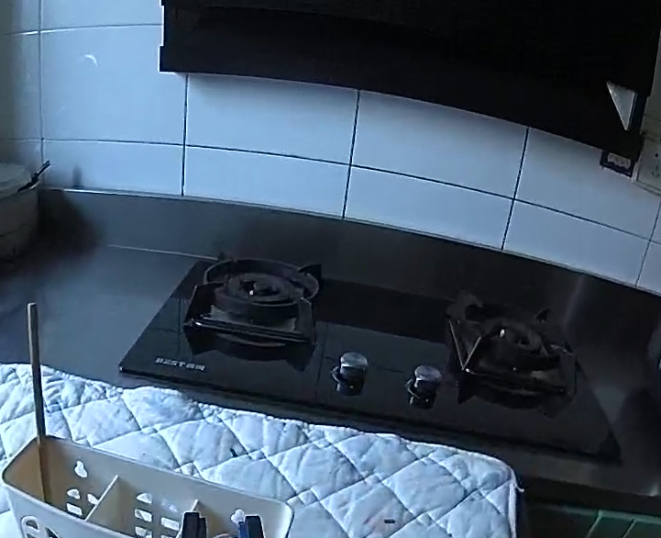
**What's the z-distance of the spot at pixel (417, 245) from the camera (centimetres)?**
111

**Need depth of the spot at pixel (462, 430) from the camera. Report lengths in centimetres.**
73

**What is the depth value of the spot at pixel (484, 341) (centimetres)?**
87

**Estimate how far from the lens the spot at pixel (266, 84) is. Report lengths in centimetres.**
104

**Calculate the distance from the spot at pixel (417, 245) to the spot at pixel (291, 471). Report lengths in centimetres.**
64

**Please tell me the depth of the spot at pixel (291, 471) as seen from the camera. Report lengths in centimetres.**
57

